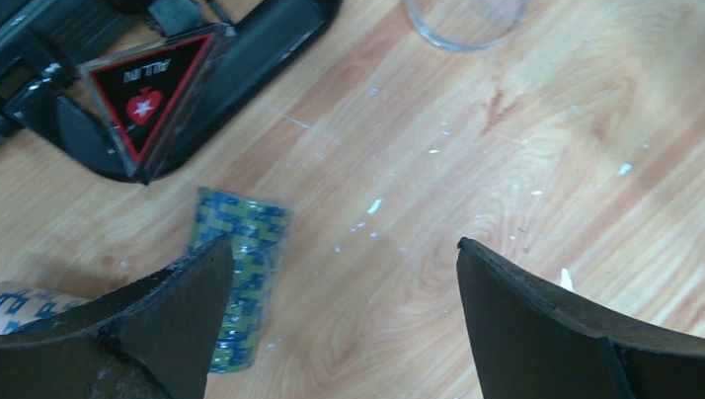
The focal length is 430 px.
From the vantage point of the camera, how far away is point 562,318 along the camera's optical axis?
8.2cm

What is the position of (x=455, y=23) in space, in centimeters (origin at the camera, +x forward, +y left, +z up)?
(20.0, -4.8, 8.3)

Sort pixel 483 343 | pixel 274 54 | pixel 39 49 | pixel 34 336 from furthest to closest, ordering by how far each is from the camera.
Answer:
1. pixel 274 54
2. pixel 39 49
3. pixel 483 343
4. pixel 34 336

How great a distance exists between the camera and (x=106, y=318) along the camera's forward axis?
7.8cm

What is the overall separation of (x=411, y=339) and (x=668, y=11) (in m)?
0.208

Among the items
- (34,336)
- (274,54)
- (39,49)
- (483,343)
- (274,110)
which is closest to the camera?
(34,336)

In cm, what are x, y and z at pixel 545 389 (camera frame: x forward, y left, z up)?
(8.5, -3.9, -3.8)

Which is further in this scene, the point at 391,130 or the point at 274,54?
the point at 391,130

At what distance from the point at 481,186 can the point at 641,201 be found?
0.268ft

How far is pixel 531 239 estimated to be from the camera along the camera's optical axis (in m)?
0.207

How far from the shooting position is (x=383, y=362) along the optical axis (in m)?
0.201

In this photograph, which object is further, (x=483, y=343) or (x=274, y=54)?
(x=274, y=54)

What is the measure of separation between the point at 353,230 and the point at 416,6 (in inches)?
4.30

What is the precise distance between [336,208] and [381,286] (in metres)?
0.042

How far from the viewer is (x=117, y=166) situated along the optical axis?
168mm

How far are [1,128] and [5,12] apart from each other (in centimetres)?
3.9

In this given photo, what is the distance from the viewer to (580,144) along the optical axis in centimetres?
20.9

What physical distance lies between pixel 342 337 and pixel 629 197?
15.6 cm

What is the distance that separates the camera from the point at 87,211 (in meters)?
0.192

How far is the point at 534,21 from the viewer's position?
0.208 metres

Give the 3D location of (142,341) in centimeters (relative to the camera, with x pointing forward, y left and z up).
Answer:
(8.2, 4.0, -2.7)

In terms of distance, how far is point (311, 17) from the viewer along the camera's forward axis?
179 mm

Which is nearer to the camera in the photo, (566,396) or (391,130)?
(566,396)
